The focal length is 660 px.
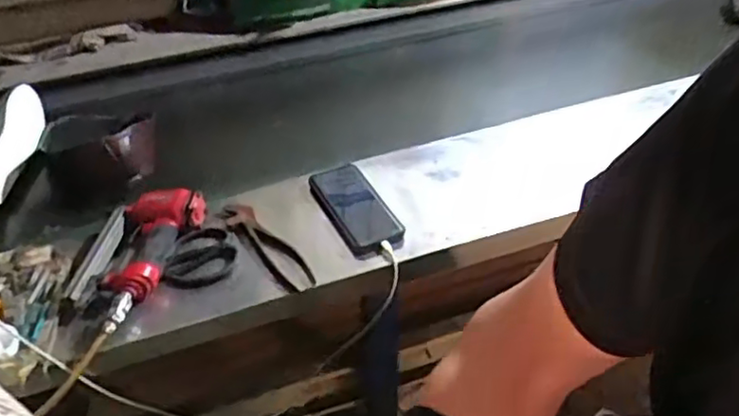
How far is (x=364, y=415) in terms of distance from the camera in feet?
5.144

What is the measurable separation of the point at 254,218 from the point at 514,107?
702mm

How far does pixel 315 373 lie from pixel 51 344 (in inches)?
27.21

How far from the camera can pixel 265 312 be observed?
0.925 metres

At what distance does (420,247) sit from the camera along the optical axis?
981mm

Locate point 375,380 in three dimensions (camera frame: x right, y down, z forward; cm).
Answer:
(1.4, 39.8, 153.2)

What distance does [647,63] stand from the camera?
1.477 m

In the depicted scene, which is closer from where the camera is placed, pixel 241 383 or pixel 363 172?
pixel 363 172

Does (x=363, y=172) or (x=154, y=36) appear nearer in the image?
(x=363, y=172)

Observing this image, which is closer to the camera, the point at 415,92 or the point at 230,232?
the point at 230,232

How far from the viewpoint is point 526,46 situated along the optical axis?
1.430 m

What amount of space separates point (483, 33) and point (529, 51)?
10.5 centimetres

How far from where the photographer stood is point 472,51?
143.4 cm

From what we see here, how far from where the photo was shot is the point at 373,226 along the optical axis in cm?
99.9

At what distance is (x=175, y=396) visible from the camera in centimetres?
138.6

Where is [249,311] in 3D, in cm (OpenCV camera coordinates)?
(-16.5, 14.2, 91.1)

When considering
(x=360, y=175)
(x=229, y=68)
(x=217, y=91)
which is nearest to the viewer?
(x=360, y=175)

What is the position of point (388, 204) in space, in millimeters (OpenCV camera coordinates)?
(31, -6, 1064)

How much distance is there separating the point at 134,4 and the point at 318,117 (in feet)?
1.836

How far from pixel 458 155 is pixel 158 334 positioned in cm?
54.7

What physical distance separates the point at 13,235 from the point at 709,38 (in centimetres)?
142.7

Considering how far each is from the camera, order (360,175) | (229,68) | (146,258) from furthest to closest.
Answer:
(229,68)
(360,175)
(146,258)

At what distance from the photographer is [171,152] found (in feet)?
3.888
